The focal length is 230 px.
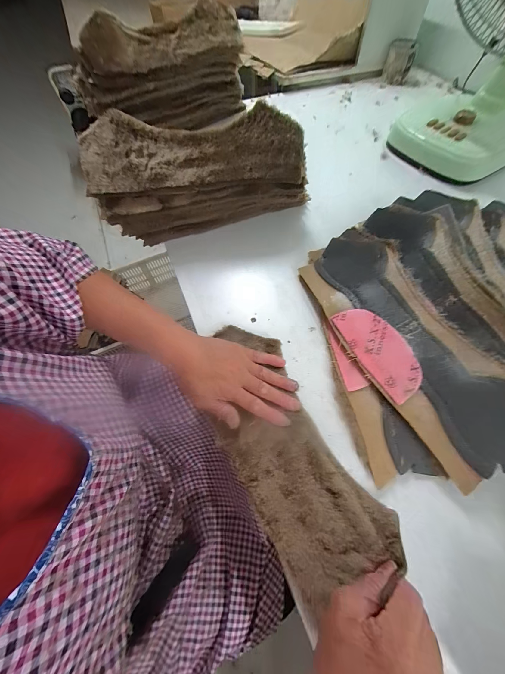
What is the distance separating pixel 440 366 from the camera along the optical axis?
10.98 inches

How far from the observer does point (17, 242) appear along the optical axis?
0.28 metres

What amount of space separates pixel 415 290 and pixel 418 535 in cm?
28.4

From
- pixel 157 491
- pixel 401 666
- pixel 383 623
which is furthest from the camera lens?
pixel 157 491

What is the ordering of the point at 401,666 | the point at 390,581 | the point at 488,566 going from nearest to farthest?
the point at 401,666, the point at 390,581, the point at 488,566

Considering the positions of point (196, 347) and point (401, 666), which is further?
point (196, 347)

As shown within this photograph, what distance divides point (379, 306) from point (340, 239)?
0.13 metres

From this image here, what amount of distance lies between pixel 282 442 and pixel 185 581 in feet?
0.93

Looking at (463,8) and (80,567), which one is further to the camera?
(463,8)

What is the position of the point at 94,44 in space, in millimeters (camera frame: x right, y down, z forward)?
(-312, -580, 462)

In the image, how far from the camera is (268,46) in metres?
0.91

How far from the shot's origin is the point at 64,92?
126.8cm

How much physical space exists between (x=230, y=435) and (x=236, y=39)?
2.662ft

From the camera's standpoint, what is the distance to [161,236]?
1.425 ft

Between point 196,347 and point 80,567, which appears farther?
point 196,347

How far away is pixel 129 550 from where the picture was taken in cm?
22.5

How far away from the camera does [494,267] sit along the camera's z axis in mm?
346

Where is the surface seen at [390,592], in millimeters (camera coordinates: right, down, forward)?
(120, 221, 202)

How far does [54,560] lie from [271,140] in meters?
0.53

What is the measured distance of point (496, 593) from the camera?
8.96 inches

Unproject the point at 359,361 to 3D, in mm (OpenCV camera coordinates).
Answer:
(143, 33, 311)

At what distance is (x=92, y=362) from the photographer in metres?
0.30

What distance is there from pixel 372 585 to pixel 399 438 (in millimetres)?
142
